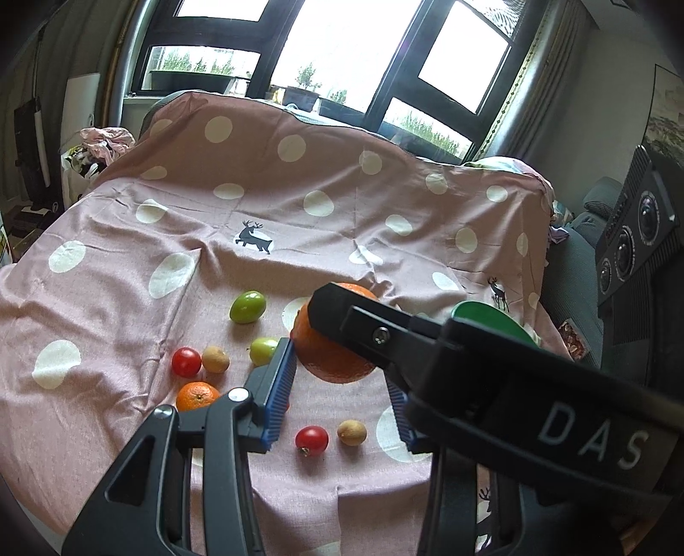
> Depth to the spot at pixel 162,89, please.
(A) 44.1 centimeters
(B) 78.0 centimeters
(B)
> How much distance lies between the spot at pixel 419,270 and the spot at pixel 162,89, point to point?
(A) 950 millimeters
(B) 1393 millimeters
(B)
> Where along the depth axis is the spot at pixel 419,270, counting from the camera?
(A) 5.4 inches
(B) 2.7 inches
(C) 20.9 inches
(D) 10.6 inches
(C)
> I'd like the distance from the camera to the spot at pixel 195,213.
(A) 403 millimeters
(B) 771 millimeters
(A)
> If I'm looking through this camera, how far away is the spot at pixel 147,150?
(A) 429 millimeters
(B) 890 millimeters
(A)
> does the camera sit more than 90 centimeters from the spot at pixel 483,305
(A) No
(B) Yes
(A)
